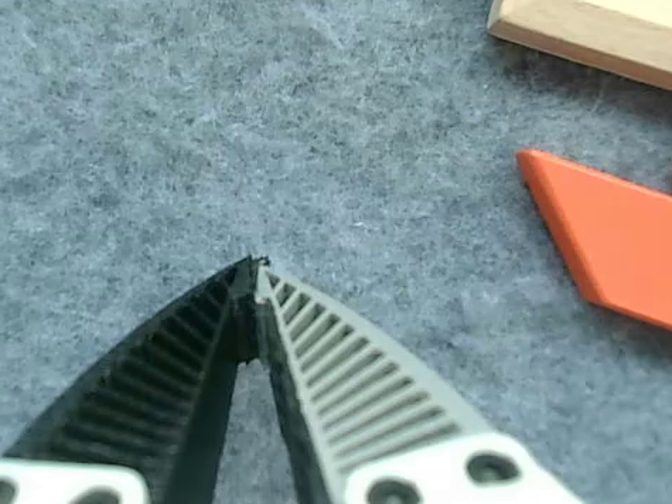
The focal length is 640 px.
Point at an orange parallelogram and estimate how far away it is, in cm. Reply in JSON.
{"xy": [645, 254], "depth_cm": 12.6}
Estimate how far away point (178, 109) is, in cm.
13.7
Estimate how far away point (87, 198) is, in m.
0.136
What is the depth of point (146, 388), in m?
0.094
